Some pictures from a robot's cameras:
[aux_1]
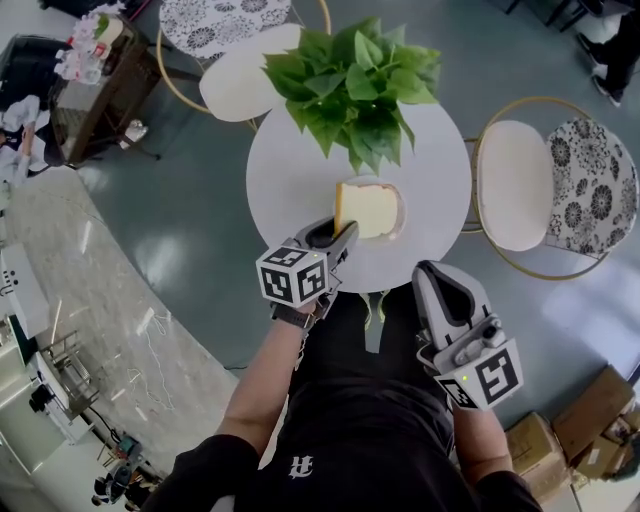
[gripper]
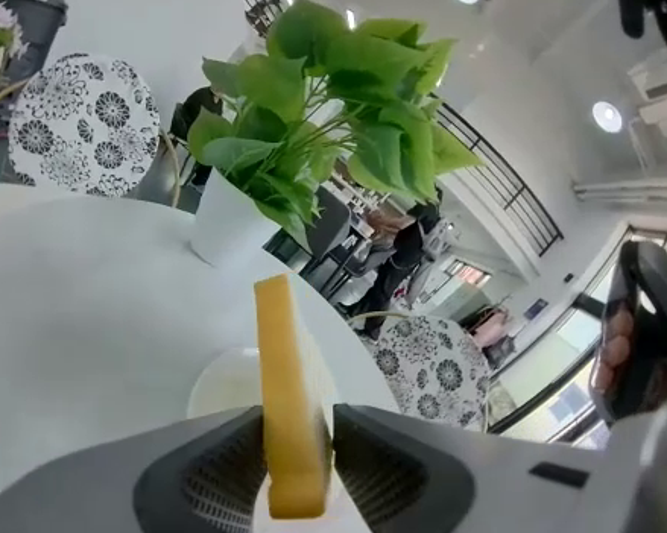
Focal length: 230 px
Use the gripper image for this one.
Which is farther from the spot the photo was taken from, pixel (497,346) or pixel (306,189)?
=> My answer is pixel (497,346).
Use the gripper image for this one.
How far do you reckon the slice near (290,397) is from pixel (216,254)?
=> The distance is about 7.9 inches.
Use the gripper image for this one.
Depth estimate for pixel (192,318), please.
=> It's about 6.9 inches away.
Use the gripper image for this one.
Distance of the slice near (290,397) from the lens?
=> I'd estimate 3.5 inches.
